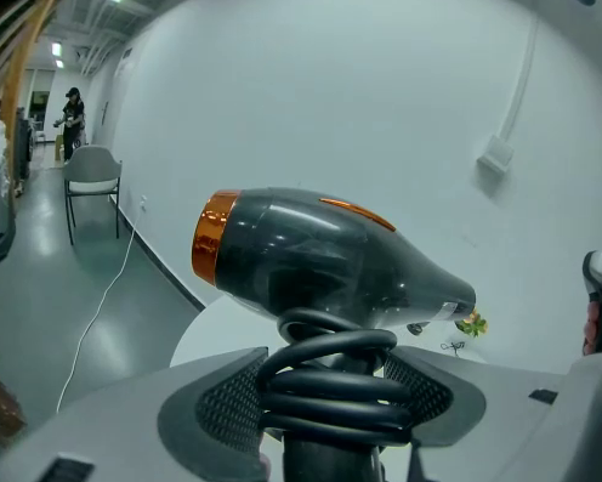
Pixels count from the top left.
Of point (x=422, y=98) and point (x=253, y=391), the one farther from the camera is point (x=422, y=98).
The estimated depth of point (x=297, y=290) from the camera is 0.10 meters.
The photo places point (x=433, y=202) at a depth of 0.45 meters.
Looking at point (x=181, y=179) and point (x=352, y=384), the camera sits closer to point (x=352, y=384).
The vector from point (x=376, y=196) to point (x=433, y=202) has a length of 0.17 meters.
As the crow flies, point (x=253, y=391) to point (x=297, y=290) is 0.06 meters.
